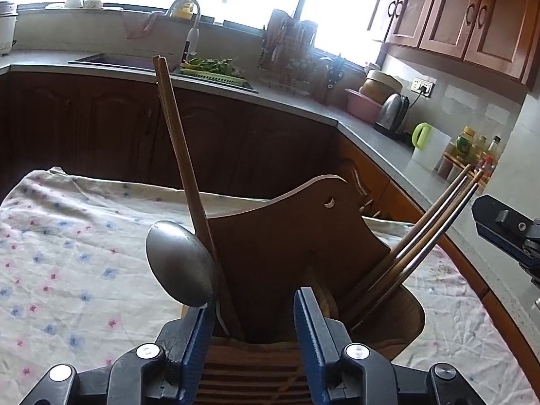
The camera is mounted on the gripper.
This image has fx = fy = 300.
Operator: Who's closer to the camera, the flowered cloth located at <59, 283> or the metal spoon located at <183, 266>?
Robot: metal spoon
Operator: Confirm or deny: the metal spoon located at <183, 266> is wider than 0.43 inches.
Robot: yep
